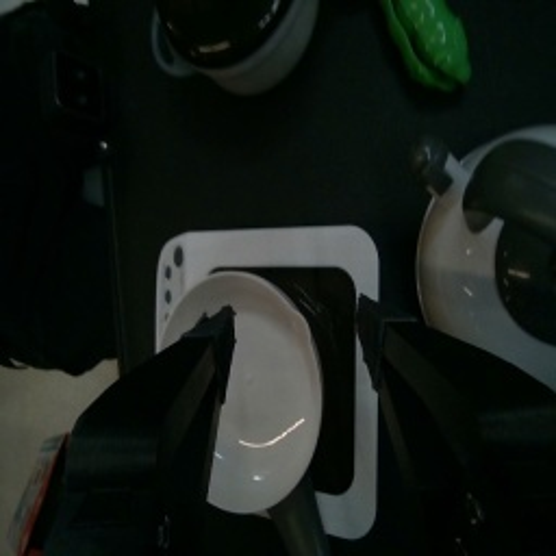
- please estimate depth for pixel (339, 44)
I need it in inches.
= 10.4
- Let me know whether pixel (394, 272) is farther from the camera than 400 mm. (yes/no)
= No.
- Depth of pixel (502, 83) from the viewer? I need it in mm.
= 222
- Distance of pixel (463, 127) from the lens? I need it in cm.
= 22.9
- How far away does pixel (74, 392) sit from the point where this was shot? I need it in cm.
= 117.4
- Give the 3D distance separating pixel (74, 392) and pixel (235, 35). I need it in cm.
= 124.4
